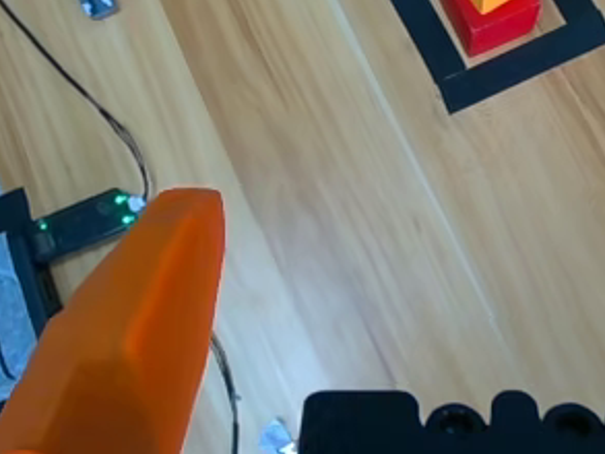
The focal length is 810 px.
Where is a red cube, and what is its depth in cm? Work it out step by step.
Location: (513, 19)
Endpoints: (445, 9), (534, 27)
Apparent span = sqrt((534 - 445)**2 + (27 - 9)**2) = 91 px
Real span ~ 5.0 cm
Distance = focal length * real span / apparent span = 810 * 5.0 / 91 = 44.5 cm
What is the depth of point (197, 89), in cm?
45.2
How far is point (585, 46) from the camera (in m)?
0.46
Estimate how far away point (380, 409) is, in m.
0.08
